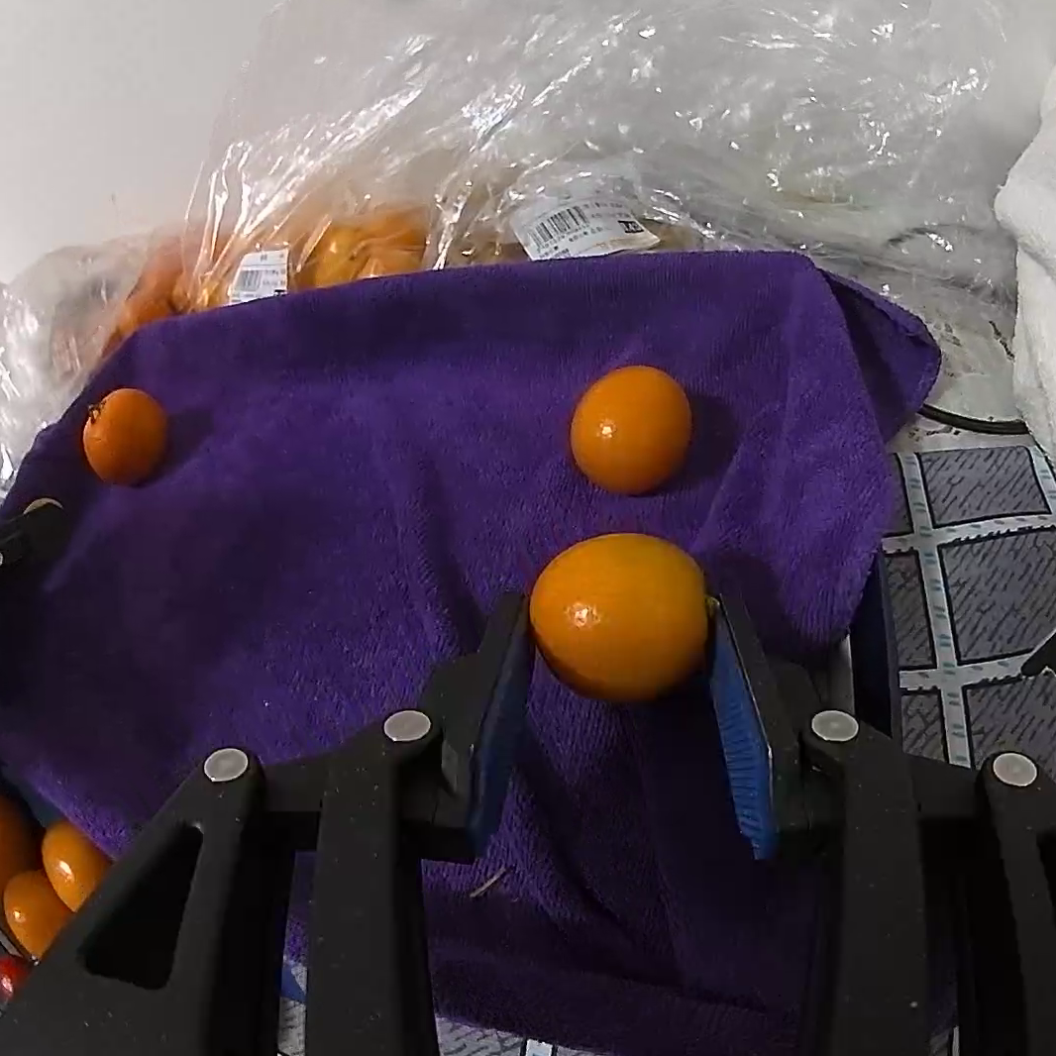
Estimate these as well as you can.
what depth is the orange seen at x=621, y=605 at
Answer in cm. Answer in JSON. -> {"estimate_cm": 10.0}
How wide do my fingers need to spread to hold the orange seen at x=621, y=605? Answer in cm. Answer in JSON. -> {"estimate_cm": 3.1}
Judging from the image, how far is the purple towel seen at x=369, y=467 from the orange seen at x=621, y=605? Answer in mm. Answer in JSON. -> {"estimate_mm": 126}
